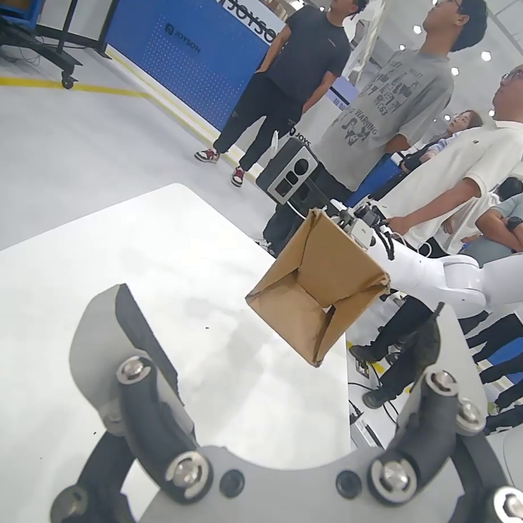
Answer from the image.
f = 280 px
For the carton, the width is 8.7cm.
